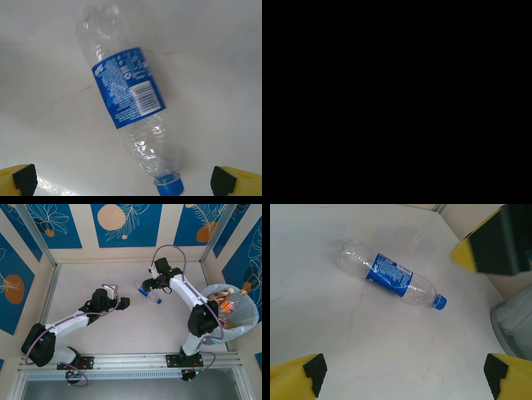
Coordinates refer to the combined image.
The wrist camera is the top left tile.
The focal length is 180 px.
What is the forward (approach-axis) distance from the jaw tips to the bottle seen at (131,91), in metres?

The axial distance from the jaws to the bottle seen at (131,91) is 0.108 m.

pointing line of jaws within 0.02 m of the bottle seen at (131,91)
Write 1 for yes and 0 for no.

1

